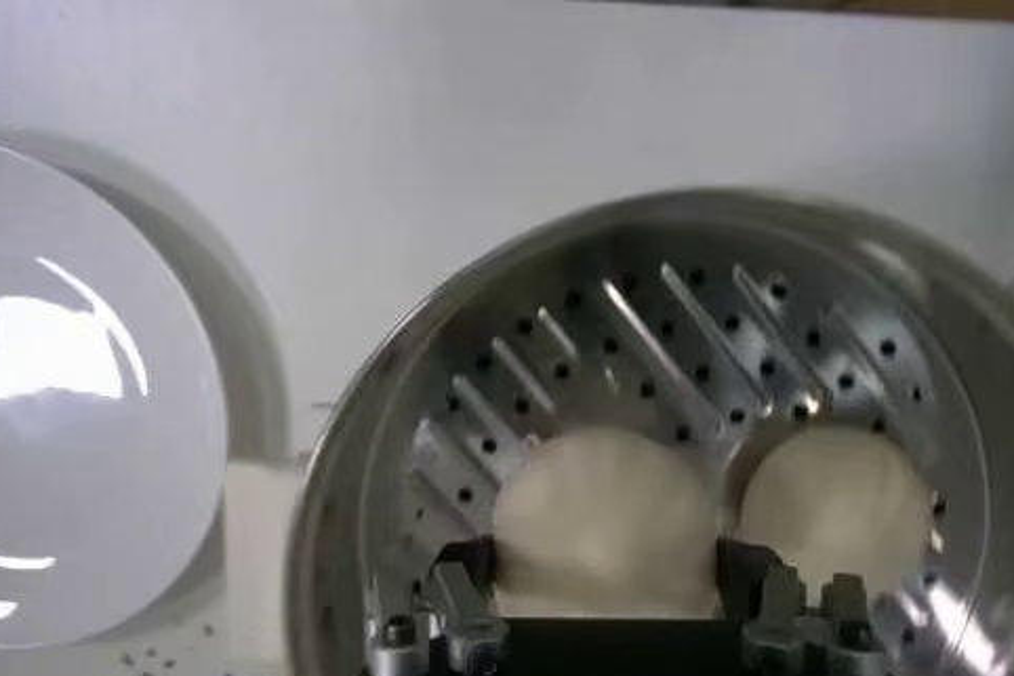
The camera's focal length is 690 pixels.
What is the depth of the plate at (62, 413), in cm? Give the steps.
Actual size ≈ 30.8 cm
Edges: (58, 173), (58, 643)
Apparent size = 643 - 173 = 470 px
Distance from the camera = focal length × actual size / apparent size = 690 × 30.8 / 470 = 45.2 cm
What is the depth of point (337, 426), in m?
0.223
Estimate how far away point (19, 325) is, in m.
0.430
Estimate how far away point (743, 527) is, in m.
0.293
